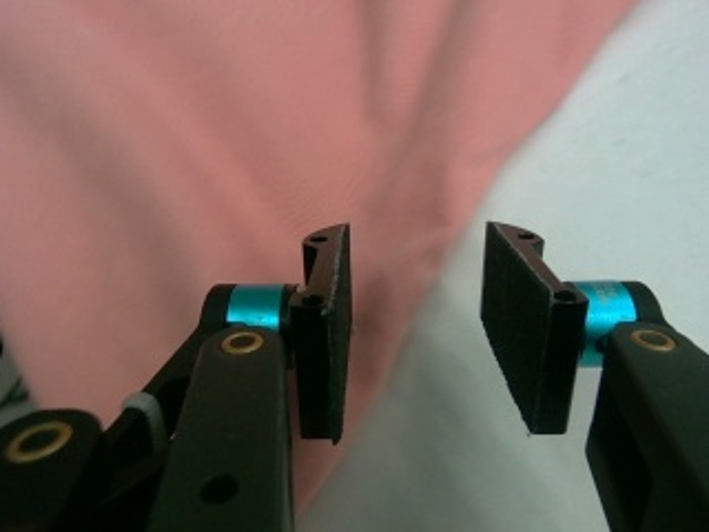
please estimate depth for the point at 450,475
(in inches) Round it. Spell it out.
Four inches.

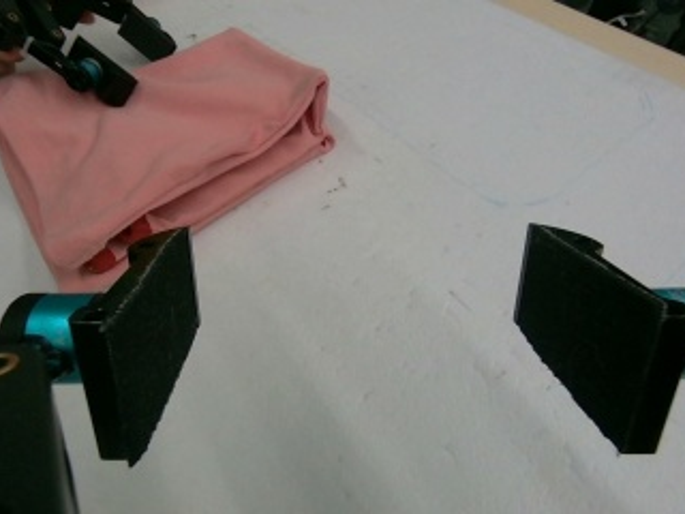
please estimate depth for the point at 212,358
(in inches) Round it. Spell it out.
Eight inches.

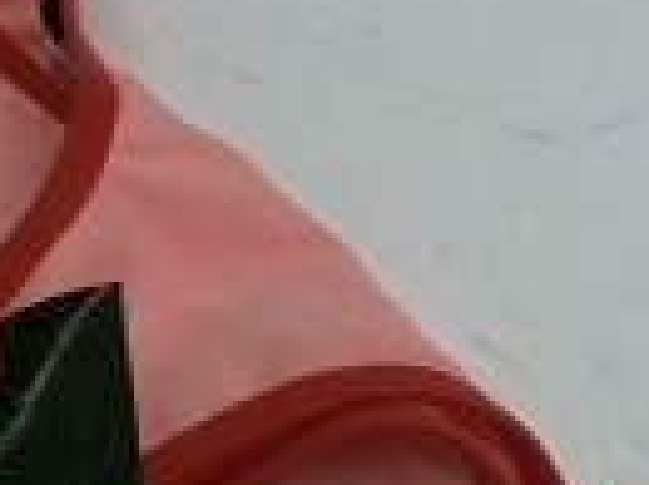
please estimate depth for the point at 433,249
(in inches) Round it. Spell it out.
Ten inches.

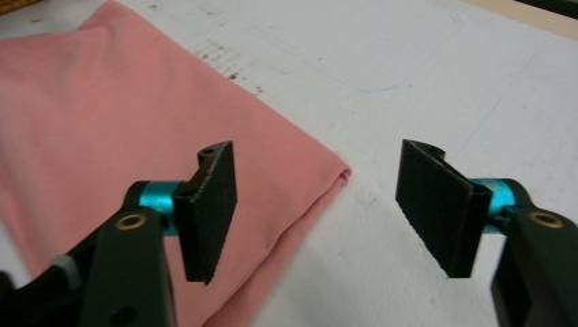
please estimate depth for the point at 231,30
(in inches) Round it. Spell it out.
Thirteen inches.

